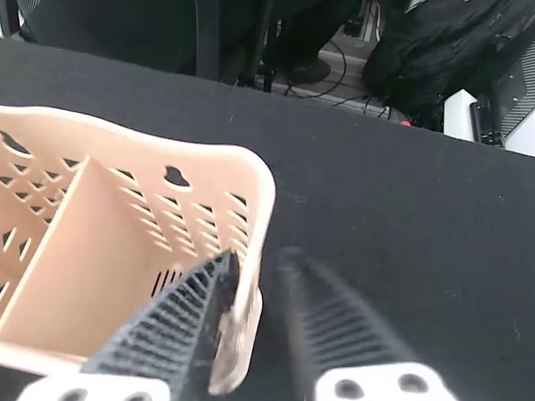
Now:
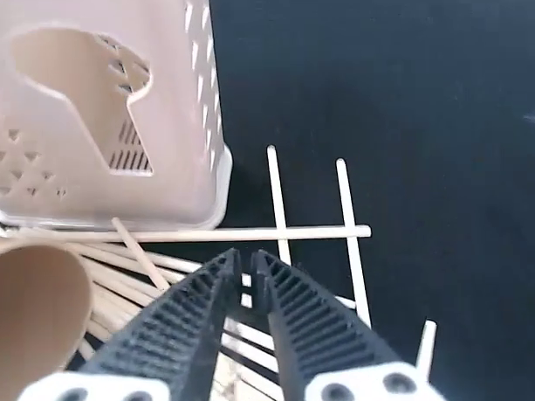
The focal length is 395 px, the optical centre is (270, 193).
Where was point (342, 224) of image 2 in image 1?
out of view
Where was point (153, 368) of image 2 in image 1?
on the gripper
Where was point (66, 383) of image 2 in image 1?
on the gripper
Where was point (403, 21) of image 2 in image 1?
[453, 219]
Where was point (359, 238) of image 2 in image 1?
out of view
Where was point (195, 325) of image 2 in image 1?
on the gripper
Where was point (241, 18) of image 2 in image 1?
[281, 177]
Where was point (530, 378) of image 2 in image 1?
out of view
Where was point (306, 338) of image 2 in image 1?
on the gripper
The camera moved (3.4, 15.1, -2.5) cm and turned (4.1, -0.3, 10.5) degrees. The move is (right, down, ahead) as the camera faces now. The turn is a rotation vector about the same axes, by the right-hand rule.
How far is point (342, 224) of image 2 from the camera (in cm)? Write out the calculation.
Match in image 1: out of view, so can't triangulate
Depth by eye ≈ 22.8 cm
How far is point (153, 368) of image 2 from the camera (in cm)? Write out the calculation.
Match in image 1: it moves with the camera, so can't triangulate
Depth by eye ≈ 8.2 cm
